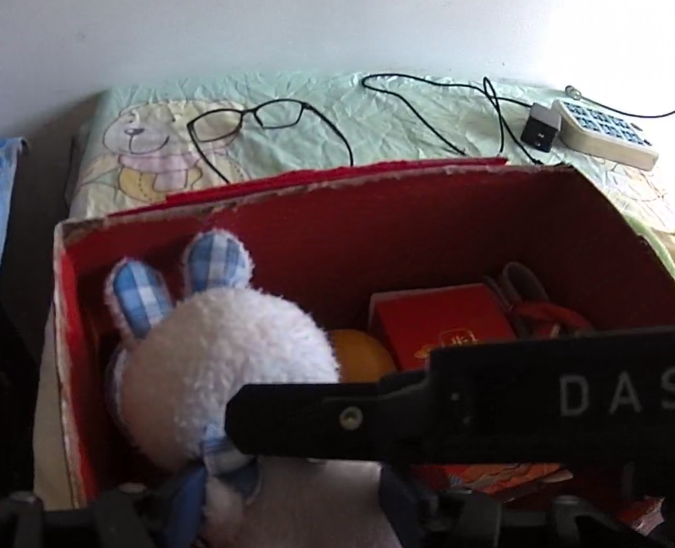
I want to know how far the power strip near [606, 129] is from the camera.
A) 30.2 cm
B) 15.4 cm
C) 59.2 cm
C
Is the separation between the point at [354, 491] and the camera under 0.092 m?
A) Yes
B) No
B
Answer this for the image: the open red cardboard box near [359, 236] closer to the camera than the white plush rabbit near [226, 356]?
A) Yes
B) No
B
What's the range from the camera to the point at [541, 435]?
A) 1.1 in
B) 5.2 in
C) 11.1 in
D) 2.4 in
D
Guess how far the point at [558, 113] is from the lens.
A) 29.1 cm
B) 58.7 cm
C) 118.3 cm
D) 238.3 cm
B
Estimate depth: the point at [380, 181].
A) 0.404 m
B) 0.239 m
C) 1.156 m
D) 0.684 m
B
